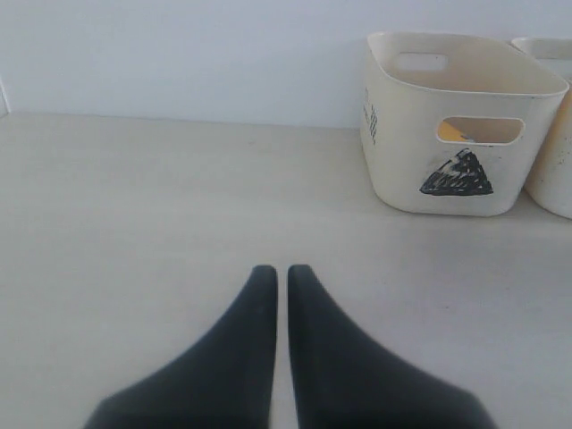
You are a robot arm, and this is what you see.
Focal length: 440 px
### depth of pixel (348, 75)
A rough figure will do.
It's roughly 63 cm from the lens.

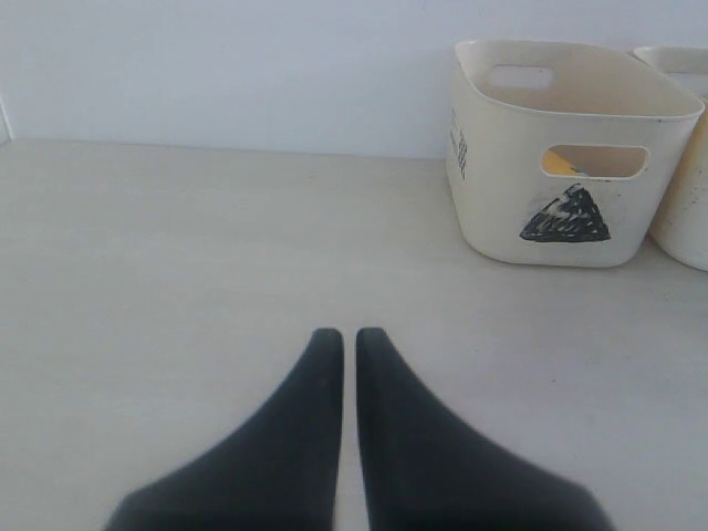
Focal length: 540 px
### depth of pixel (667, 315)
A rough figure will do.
It's roughly 42 cm from the lens.

